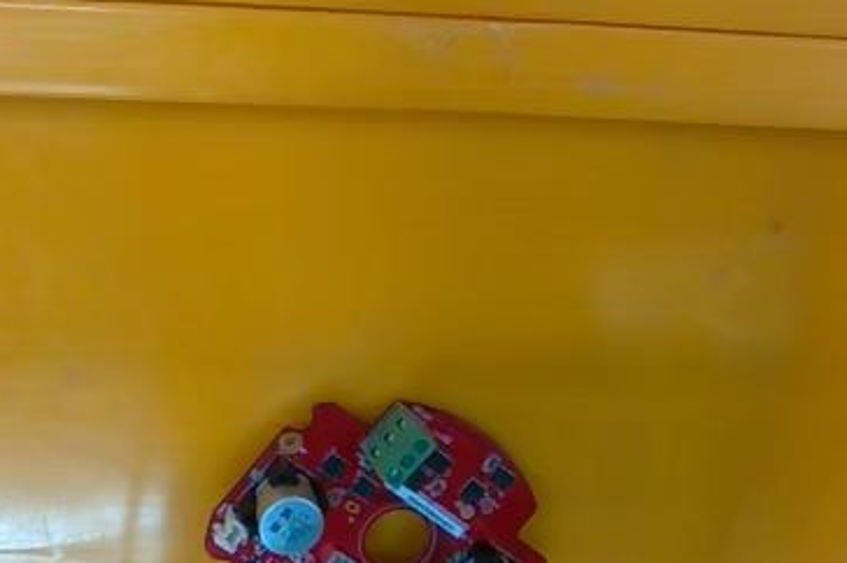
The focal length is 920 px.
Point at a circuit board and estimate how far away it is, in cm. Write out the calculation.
Position in the image: (375, 554)
Opposite edges: (215, 556), (541, 556)
Span in pixels = 541 - 215 = 326 px
True span ≈ 9.1 cm
Depth = focal length * true span / span in pixels = 920 * 9.1 / 326 = 25.7 cm
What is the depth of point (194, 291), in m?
0.23
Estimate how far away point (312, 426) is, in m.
0.23
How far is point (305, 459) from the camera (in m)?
0.23
